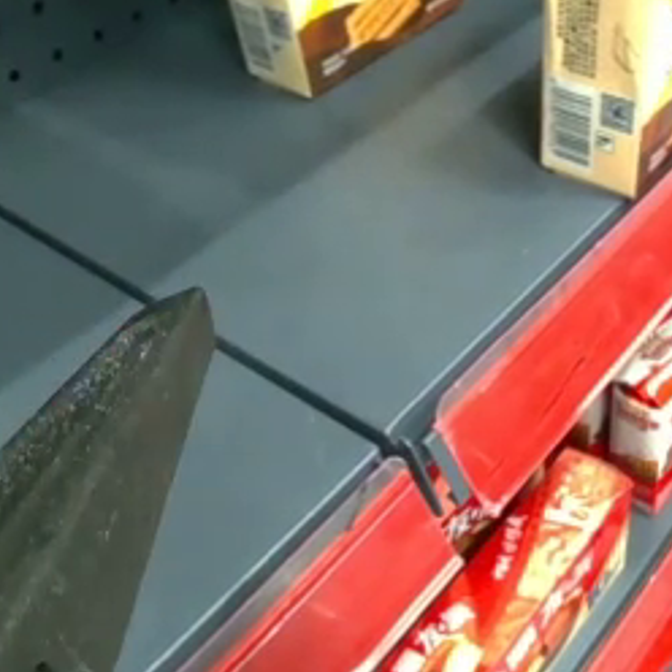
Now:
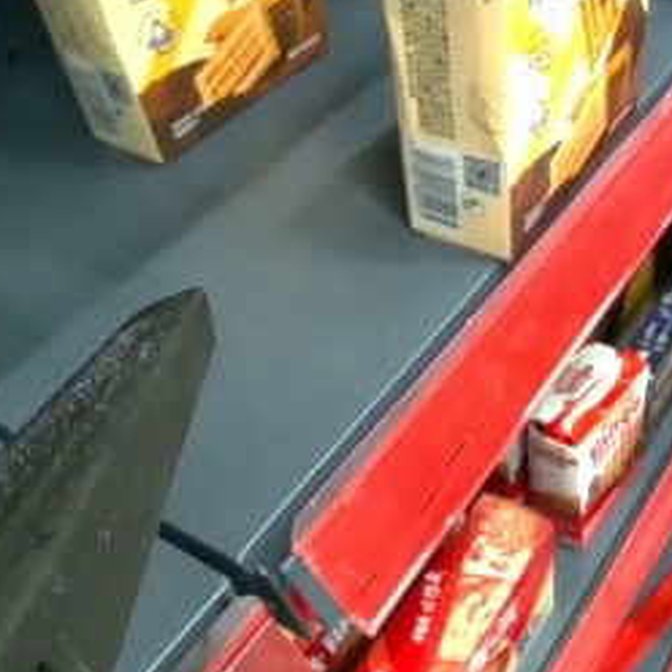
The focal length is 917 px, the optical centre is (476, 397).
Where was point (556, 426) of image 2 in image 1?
[641, 389]
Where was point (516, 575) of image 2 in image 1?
[594, 526]
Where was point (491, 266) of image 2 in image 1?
[615, 202]
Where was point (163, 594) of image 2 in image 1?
[320, 455]
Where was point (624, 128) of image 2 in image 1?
out of view
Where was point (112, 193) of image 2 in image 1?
[265, 122]
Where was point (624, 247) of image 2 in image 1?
out of view
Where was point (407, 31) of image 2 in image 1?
out of view
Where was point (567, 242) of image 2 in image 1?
out of view
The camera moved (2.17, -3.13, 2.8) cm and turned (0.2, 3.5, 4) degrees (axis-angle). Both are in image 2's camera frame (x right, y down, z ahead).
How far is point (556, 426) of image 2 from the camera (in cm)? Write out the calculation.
Same point in image 1: (641, 389)
Lens distortion: small
Without the rotation = (641, 389) rotated by (-0.2, -3.5, -4) degrees = (583, 383)
Parallax in y = 383 - 426 = -43 px
Pixels from centre = 383 - 397 = -14 px
Depth = (focal length * move down - pixels from centre * move ahead) / parallax = (917 * (-3.13) - (-14) * 2.8) / (-43) = (-2870.21 - (-39.2)) / (-43) = -2831.01 / (-43) = 65.8 cm
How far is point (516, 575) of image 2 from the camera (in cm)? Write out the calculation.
Same point in image 1: (594, 526)
Lens distortion: small
Without the rotation = (594, 526) rotated by (-0.2, -3.5, -4) degrees = (546, 522)
Parallax in y = 522 - 575 = -53 px
Pixels from centre = 522 - 397 = 125 px
Depth = (focal length * move down - pixels from centre * move ahead) / parallax = (917 * (-3.13) - 125 * 2.8) / (-53) = (-2870.21 - 350) / (-53) = -3220.21 / (-53) = 60.8 cm
